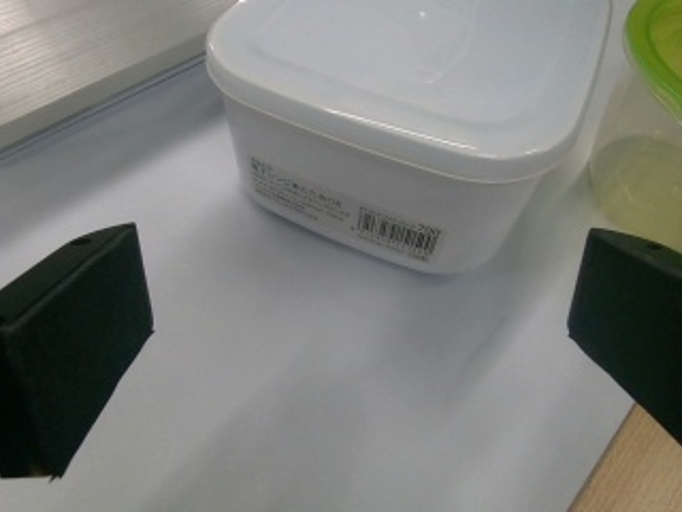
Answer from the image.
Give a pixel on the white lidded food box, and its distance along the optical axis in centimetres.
[410, 97], 12.7 centimetres
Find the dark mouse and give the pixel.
The camera can't see the dark mouse from here.
